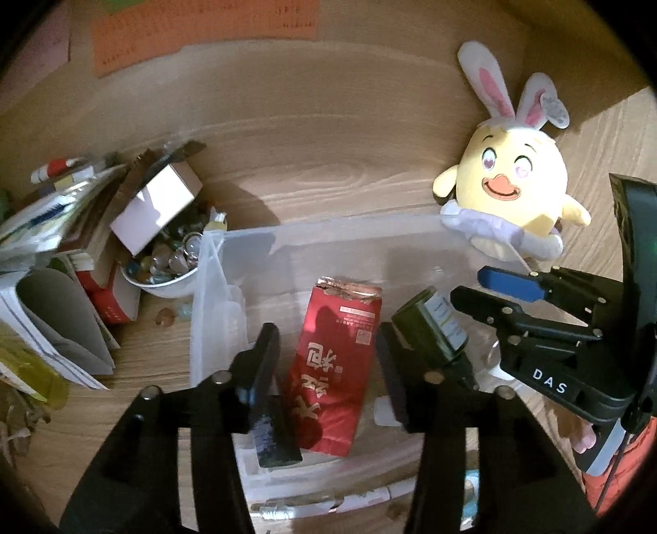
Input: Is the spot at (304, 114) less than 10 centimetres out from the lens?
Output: no
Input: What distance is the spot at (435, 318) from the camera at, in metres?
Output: ~0.163 metres
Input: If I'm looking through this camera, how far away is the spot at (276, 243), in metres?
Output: ~0.179 metres
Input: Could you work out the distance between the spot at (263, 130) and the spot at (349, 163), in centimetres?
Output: ~10.3 centimetres
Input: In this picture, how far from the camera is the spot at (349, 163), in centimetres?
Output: ~26.8 centimetres
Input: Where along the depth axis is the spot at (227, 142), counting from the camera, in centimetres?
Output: ~20.4 centimetres
